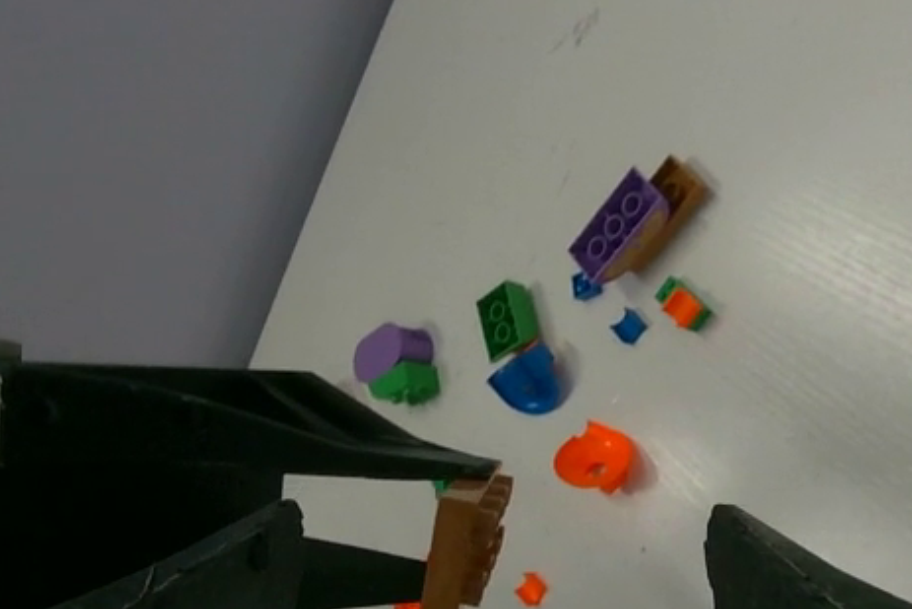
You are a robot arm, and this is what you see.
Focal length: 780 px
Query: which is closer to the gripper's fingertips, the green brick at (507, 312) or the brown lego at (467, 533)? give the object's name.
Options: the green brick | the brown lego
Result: the brown lego
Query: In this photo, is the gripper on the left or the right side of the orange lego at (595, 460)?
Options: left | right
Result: left
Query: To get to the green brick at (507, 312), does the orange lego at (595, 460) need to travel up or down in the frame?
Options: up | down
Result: up
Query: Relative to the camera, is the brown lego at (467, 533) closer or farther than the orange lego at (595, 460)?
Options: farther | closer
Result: closer
